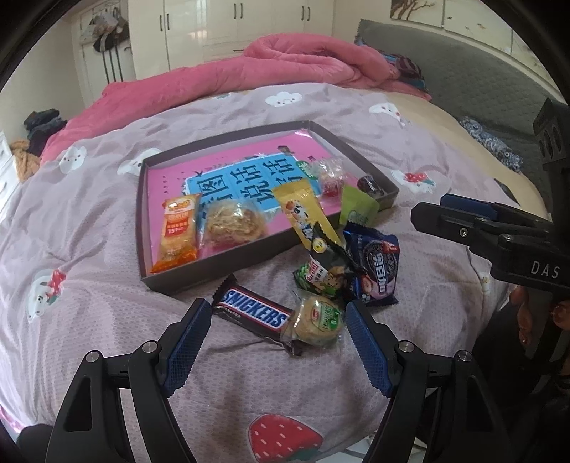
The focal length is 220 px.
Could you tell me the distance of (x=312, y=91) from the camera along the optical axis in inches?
18.85

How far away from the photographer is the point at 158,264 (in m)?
0.182

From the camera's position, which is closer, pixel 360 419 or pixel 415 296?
pixel 360 419

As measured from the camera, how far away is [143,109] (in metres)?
0.477

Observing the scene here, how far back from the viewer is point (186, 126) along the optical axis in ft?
1.280

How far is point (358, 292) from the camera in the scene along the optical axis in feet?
0.540

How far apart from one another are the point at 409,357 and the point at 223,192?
0.860ft

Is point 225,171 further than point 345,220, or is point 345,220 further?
point 225,171

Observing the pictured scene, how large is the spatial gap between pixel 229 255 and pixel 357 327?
123mm

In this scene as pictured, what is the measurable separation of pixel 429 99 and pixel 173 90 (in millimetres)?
1515

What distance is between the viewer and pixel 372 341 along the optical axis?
79mm

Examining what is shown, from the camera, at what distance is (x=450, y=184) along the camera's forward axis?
0.308m

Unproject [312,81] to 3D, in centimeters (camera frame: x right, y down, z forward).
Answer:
(12.5, -62.9, 67.7)

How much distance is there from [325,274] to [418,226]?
0.074 m

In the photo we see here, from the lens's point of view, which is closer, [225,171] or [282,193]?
[282,193]

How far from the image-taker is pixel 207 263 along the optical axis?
7.05 inches

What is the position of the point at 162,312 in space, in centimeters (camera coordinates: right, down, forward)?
(-10.4, 6.1, 16.8)

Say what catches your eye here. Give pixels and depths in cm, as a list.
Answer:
- tray (246, 255): 19.4 cm
- green-label pastry (318, 321): 14.9 cm
